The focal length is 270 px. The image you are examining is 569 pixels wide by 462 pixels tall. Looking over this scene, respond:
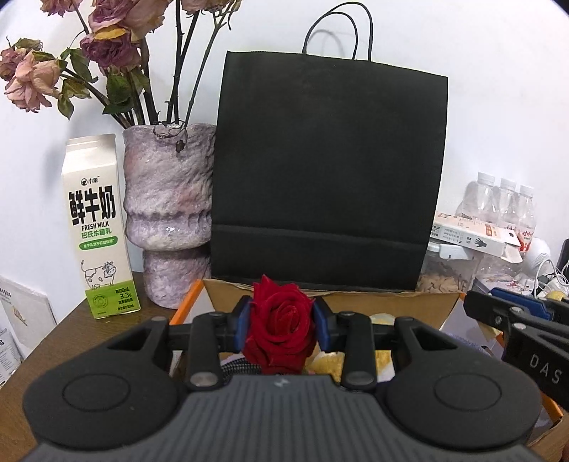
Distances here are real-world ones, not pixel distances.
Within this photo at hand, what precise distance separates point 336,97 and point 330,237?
15.1 centimetres

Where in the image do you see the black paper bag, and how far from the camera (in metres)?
(327, 171), 0.267 metres

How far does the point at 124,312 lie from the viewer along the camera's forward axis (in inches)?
12.00

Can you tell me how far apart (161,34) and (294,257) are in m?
0.410

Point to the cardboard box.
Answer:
(356, 306)

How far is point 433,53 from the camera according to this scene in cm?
29.5

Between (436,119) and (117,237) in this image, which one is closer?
(436,119)

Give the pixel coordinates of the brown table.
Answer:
[46, 341]

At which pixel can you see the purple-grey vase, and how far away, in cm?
[171,213], 27.7 cm

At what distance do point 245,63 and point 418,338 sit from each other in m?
0.285

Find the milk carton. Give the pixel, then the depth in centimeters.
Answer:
(98, 227), 25.7 centimeters

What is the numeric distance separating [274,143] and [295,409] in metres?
0.252

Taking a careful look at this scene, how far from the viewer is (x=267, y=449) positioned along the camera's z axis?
0.037 metres

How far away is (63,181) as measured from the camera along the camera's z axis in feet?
0.711

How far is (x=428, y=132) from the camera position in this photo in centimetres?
23.6

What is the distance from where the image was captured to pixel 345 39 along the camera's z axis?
306mm

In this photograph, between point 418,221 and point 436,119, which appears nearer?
point 436,119

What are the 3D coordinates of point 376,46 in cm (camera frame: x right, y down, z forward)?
(14.1, -28.5, 30.4)

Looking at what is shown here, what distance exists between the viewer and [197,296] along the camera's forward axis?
0.855ft

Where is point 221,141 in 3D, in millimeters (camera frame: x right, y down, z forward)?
(-65, -101, 263)

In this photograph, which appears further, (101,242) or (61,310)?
(61,310)

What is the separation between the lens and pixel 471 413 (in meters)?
0.037
